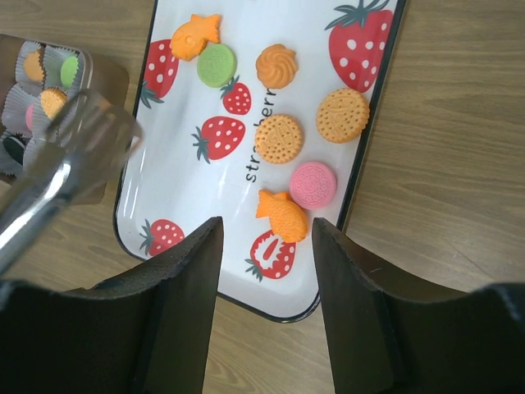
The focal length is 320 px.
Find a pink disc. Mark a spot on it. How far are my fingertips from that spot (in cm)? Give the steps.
Where the fingertips would meet: pixel (263, 235), depth ≈ 14.9 cm
Pink disc: pixel (312, 182), depth ≈ 29.3 cm
Forward = object depth - fingertip depth = 29.3 - 14.9 = 14.4 cm
Right of the fingertips ≈ 4.4 cm
Down from the fingertips ≈ -3.2 cm
Distance = √(forward² + right² + down²) = √(14.4² + 4.4² + (-3.2)²) = 15.4 cm
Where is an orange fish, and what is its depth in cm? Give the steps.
Location: (289, 219)
Opposite edges: (258, 193), (305, 235)
Apparent span = √((305 - 258)² + (235 - 193)²) = 63 px
Real span ≈ 6.2 cm
Distance = focal length · real span / apparent span = 320 · 6.2 / 63 = 31.5 cm
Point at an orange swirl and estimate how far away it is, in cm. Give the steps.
Location: (276, 65)
Opposite edges: (277, 44), (277, 88)
Apparent span = 88 - 44 = 44 px
Real span ≈ 4.1 cm
Distance = focal length · real span / apparent span = 320 · 4.1 / 44 = 29.8 cm
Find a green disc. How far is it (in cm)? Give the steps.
Location: (217, 61)
Opposite edges: (202, 81), (231, 49)
Apparent span = √((231 - 202)² + (81 - 49)²) = 43 px
Real span ≈ 4.4 cm
Distance = focal length · real span / apparent span = 320 · 4.4 / 43 = 32.7 cm
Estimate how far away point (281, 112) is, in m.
0.313
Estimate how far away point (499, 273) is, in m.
0.249
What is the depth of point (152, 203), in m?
0.378
